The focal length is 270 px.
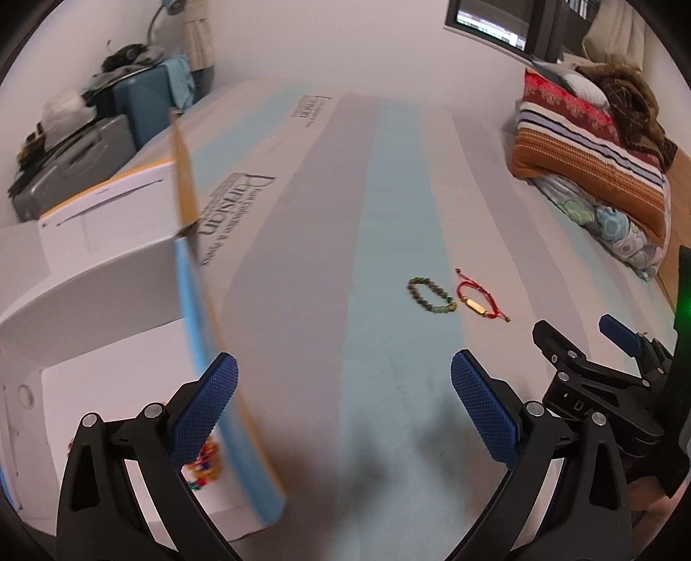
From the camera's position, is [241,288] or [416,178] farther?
[416,178]

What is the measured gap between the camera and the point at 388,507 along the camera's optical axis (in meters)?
0.18

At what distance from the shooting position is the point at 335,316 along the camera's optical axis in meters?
0.31

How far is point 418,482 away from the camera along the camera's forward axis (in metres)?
0.20

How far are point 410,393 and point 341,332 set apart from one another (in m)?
0.10

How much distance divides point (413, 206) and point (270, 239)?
274 millimetres

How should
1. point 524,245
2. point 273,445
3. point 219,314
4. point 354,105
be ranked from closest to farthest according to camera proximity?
point 273,445 < point 219,314 < point 524,245 < point 354,105

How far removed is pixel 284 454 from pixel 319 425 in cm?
4.6

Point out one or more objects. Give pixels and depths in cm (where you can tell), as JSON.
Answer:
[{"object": "brown beaded bracelet", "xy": [432, 294]}, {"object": "open cardboard box", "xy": [129, 388], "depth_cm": 20.7}, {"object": "red cord bracelet", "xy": [480, 297]}]

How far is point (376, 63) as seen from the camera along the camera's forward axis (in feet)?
2.59

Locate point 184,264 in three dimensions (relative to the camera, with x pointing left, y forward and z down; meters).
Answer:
(0.124, 0.180, -0.014)

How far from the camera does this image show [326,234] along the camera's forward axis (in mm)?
396

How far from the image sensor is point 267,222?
0.40 metres

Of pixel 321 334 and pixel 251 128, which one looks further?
pixel 251 128

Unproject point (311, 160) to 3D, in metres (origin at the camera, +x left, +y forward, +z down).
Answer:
(0.072, 0.550, -0.275)

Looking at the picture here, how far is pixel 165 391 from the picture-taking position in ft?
0.72

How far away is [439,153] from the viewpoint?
66.5cm

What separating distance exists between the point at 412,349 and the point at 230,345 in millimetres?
203
